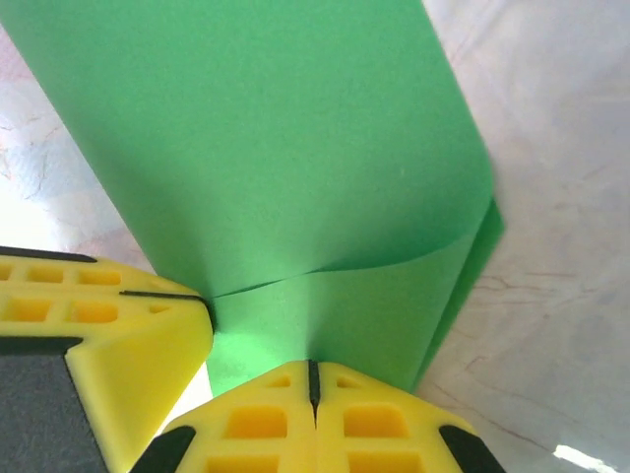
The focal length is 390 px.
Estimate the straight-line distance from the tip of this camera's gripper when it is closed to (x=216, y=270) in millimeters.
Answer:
38

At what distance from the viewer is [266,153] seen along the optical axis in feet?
0.253

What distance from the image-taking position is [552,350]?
2.36 inches

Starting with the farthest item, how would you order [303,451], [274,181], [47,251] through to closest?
[47,251] > [274,181] > [303,451]

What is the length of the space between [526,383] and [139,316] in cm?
8.0

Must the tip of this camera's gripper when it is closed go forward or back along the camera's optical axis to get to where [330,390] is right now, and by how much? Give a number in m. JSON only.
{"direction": "back", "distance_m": 0.017}

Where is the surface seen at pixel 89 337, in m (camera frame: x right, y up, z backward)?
(-0.044, -0.020, -0.077)

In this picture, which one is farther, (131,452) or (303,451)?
(131,452)

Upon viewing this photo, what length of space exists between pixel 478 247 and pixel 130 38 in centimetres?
8.6

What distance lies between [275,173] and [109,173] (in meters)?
0.064

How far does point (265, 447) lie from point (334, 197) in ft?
0.141

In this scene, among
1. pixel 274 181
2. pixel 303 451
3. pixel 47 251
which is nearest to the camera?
pixel 303 451

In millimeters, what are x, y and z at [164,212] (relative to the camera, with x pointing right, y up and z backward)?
(-39, 7, -104)

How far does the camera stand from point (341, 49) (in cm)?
6.1

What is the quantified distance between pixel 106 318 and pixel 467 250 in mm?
82

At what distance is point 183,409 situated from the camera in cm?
14.5

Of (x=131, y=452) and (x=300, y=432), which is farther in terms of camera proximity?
(x=131, y=452)

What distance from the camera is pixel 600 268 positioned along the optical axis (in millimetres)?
52

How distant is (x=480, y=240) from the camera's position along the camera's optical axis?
0.197ft

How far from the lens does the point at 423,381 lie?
0.252ft

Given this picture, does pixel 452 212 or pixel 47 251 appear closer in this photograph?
pixel 452 212

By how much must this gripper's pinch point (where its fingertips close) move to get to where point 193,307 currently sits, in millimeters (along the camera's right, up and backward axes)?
(-32, 17, -9)

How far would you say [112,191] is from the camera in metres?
0.116

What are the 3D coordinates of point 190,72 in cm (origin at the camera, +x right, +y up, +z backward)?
(-2.5, 3.5, -8.0)

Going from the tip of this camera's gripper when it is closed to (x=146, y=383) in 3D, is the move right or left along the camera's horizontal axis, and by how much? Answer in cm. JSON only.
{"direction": "left", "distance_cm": 3.9}

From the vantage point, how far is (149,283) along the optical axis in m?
0.107

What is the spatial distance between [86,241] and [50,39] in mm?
69
